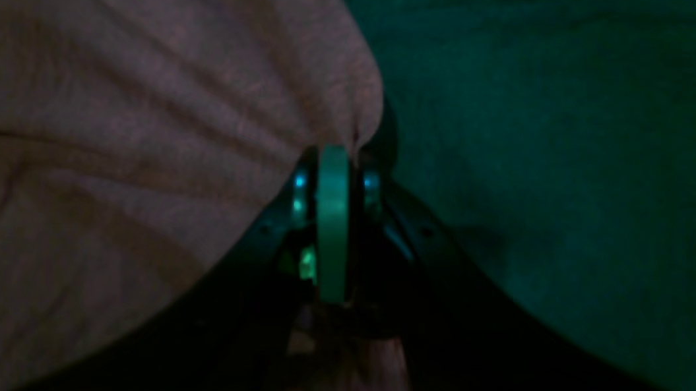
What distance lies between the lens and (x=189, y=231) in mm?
143

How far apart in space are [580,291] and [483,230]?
0.139ft

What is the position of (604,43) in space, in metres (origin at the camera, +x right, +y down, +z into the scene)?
(0.090, -0.053, 0.127)

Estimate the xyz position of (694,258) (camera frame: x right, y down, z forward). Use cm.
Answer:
(12.4, 2.3, 12.8)

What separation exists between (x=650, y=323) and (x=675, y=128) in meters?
0.071

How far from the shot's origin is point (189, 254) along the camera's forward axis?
5.64 inches

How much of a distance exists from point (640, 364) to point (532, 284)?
0.049 m

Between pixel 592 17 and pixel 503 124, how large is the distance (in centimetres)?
4.6

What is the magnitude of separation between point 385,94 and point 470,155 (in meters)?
0.040

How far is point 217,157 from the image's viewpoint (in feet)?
0.449

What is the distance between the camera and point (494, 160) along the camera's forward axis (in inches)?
5.33

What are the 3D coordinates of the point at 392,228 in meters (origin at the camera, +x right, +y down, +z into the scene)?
(0.010, 0.008, 0.082)

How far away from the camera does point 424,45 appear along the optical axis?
13.5 centimetres

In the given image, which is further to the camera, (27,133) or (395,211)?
(27,133)

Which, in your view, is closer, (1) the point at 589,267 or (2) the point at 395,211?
(2) the point at 395,211

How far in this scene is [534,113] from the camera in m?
0.132

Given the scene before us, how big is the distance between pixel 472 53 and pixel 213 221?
0.381 feet

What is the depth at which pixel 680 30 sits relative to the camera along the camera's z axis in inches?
4.85

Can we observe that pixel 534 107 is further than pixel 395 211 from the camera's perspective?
Yes

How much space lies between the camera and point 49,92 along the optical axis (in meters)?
0.145

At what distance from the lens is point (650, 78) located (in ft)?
0.412
